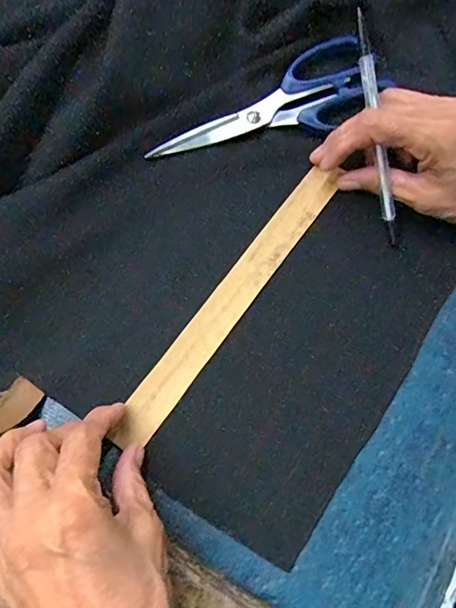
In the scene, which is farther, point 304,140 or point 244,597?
point 304,140

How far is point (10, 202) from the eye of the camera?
32.6 centimetres

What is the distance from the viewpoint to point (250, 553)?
27.0cm

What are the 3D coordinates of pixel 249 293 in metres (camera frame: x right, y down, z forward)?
(0.014, -0.007, 0.317)

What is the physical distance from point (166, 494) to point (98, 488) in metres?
0.069

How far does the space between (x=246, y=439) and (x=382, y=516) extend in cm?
9.0

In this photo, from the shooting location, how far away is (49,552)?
0.643ft

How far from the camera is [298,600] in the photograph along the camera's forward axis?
26.2 centimetres

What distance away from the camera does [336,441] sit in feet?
0.957

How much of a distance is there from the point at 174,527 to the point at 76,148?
0.263 metres

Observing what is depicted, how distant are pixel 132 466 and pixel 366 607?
152mm

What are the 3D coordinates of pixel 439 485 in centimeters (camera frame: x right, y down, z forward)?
(12.5, 10.7, 28.0)

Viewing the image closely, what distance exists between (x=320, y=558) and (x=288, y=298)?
158 mm

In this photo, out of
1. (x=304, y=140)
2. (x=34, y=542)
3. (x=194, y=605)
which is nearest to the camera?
(x=34, y=542)

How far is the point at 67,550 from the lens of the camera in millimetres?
197

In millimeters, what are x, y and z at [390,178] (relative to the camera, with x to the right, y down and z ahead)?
(106, -82, 310)

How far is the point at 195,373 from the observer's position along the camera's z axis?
301 millimetres

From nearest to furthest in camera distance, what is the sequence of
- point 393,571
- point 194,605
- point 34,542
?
point 34,542, point 194,605, point 393,571

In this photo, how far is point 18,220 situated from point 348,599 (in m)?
0.314

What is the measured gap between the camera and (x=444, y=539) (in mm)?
270

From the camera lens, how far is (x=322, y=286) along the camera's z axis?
0.325 metres

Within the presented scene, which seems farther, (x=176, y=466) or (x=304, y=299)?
(x=304, y=299)

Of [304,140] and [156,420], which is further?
[304,140]
